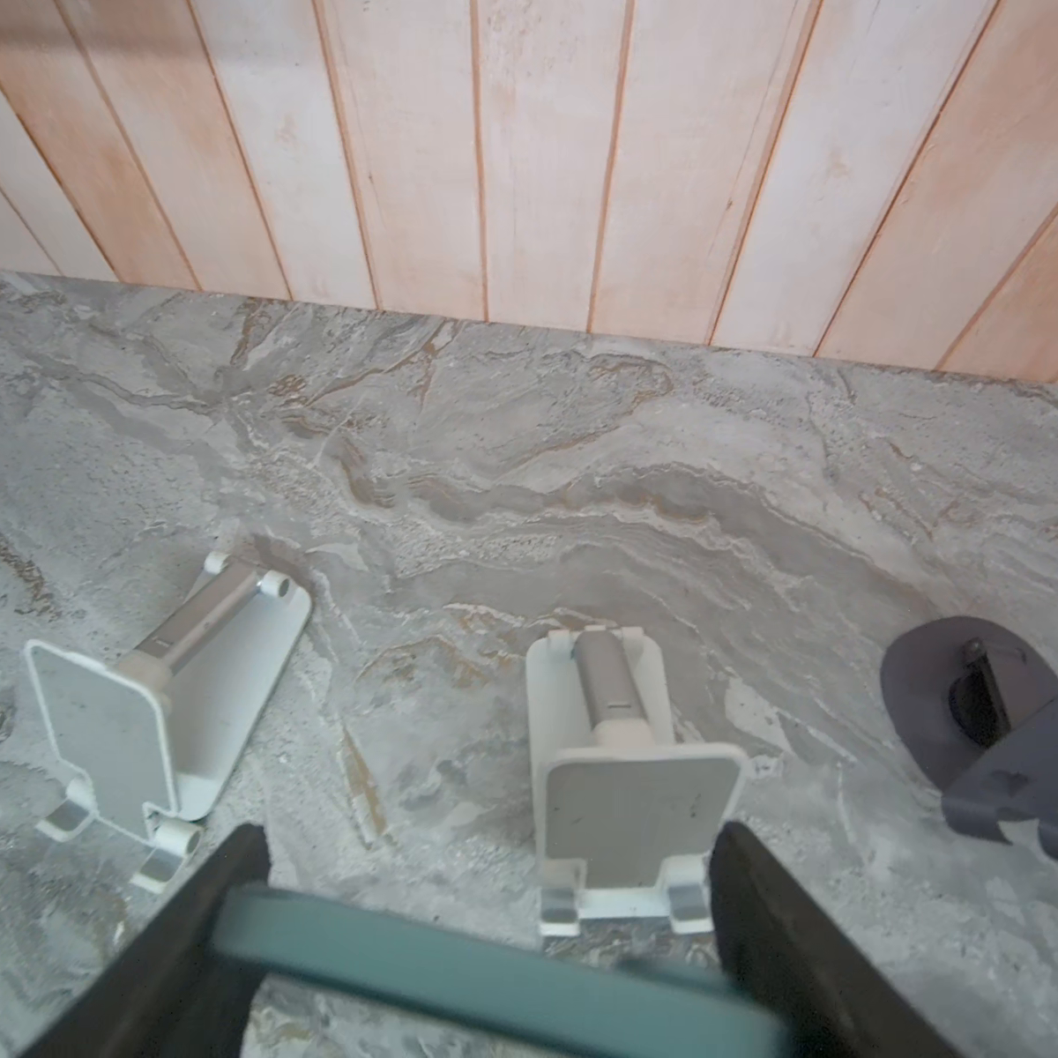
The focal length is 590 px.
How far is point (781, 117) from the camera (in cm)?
27.6
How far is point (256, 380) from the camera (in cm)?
39.2
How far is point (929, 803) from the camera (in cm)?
25.8
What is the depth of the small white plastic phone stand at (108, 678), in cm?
24.0
